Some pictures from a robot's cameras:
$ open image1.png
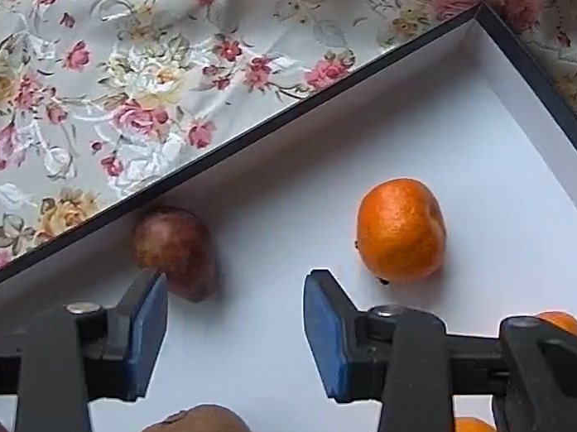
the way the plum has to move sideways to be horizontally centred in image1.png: right.
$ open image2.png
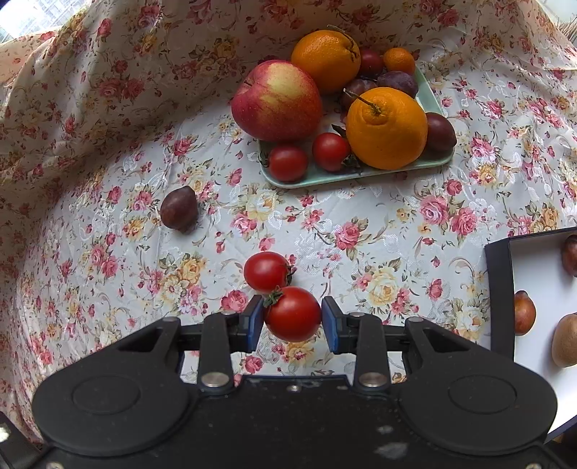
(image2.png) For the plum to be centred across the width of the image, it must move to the left.
